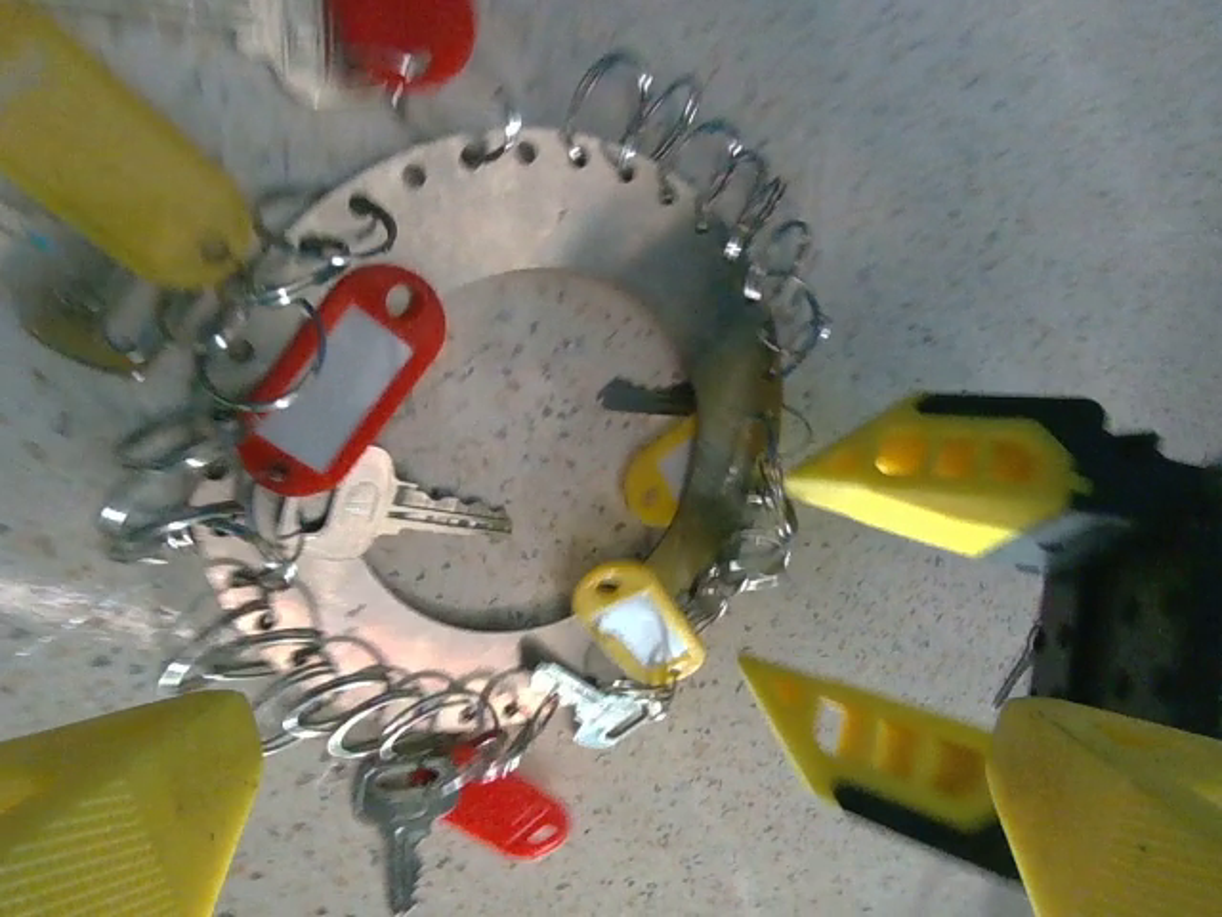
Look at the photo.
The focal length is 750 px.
Which way, left or right in the camera's view, would the yellow-tagged key seen at <638, 625> move if kicked on the side turned away from the silver key seen at <401, 797>?
Options: left | right
Answer: left
If the silver key seen at <401, 797> gets towed away from the middle of the image, which side goes last, right or left?
Options: left | right
Answer: right
If a level laser beam moves downward across the image from its top, which of the yellow-tagged key seen at <638, 625> or the red-tagged key seen at <506, 812> does it cross first?
Options: the red-tagged key | the yellow-tagged key
Answer: the yellow-tagged key
